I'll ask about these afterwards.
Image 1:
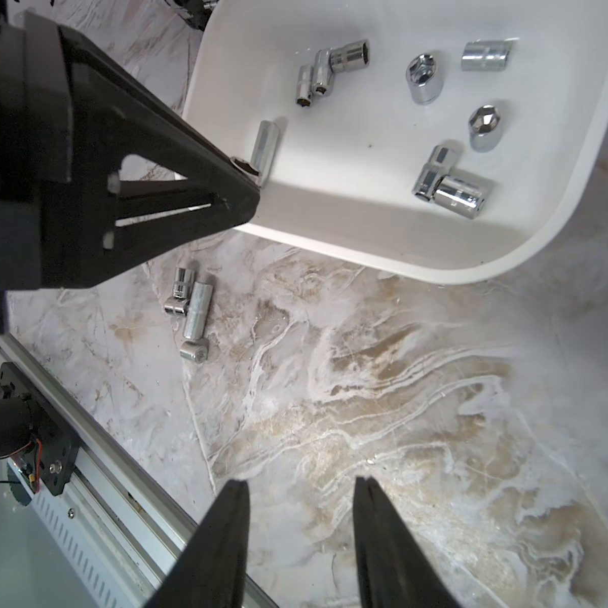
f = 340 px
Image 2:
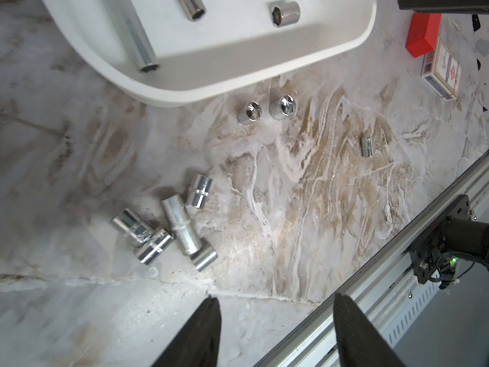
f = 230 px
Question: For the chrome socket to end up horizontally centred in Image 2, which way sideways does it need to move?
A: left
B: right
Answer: B

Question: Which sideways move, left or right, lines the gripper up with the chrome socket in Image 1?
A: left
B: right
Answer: B

